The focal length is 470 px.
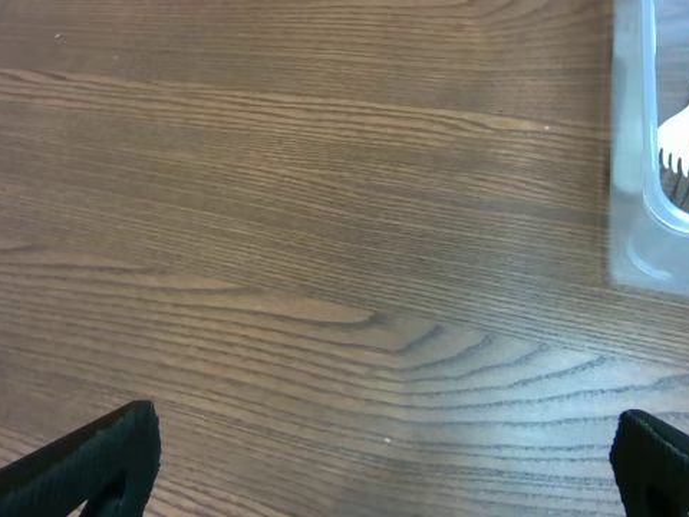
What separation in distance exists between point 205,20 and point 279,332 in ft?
1.01

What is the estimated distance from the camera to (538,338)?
0.26 m

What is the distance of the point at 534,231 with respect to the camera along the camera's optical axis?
284 mm

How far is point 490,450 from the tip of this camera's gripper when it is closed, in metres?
0.18

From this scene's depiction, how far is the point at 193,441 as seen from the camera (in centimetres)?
28.0

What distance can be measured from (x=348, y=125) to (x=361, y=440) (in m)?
0.22

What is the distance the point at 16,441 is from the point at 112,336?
8.1 centimetres

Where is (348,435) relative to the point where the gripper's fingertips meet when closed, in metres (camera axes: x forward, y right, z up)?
(0.166, -0.006, -0.065)

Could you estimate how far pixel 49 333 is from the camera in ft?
1.09

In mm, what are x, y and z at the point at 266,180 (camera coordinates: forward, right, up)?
(345, -56, 57)

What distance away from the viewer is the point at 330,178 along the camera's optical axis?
1.095 feet

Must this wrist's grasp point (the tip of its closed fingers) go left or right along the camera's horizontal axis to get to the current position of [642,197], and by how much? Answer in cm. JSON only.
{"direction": "right", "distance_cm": 11.9}

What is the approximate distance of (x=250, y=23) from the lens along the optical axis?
41.9 cm

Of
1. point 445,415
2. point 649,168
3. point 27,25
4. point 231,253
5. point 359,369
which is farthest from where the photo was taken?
point 27,25

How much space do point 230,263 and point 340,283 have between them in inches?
3.12

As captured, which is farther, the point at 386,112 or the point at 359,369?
the point at 386,112

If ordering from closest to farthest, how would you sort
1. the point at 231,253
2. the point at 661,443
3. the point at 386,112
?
the point at 661,443 < the point at 231,253 < the point at 386,112

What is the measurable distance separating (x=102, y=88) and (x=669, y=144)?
1.473ft

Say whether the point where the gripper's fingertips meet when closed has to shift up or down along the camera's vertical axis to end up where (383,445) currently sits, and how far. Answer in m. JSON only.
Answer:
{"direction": "down", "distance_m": 0.069}

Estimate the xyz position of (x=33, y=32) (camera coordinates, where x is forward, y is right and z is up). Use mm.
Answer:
(478, -299, 219)

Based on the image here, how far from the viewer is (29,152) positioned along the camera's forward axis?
409 mm

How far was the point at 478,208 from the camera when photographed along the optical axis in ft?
0.98

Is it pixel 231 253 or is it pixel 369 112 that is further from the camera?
pixel 369 112

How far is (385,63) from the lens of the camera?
1.206ft

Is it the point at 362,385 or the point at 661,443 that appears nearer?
the point at 661,443

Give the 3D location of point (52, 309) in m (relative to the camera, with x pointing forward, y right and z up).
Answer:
(0.339, -0.200, -0.035)

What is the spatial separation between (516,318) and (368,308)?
89mm
